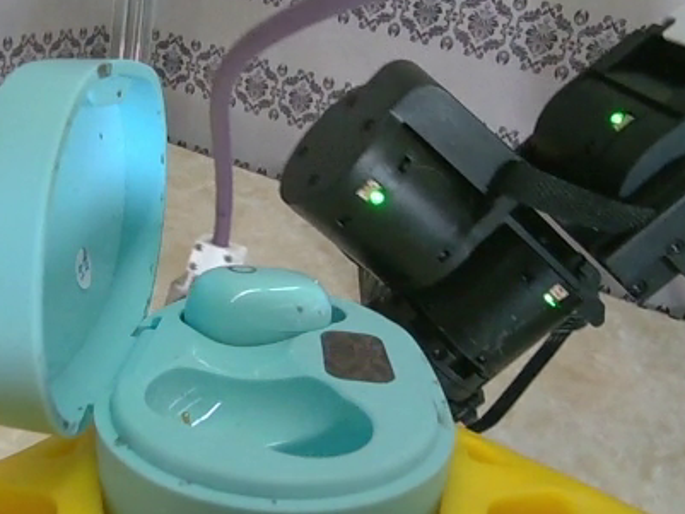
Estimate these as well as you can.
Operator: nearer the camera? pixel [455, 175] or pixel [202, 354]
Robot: I'd say pixel [202, 354].
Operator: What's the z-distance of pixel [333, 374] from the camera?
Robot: It's 0.081 m away.
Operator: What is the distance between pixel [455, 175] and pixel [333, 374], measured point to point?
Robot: About 0.172 m, straight-line.
